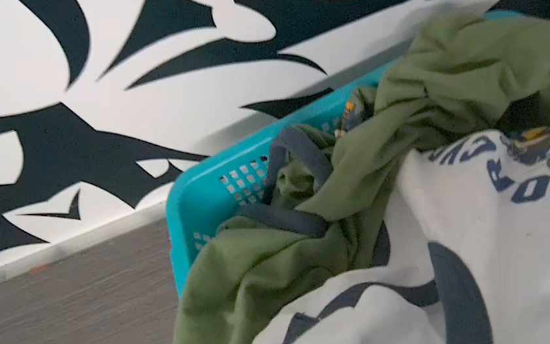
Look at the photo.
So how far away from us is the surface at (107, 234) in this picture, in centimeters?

57.0 cm

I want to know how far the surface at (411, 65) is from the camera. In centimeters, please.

33.9 cm

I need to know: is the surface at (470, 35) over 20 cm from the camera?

Yes

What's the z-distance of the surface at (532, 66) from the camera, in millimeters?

307 mm

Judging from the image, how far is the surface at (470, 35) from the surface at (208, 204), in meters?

0.268 m

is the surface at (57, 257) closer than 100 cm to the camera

Yes

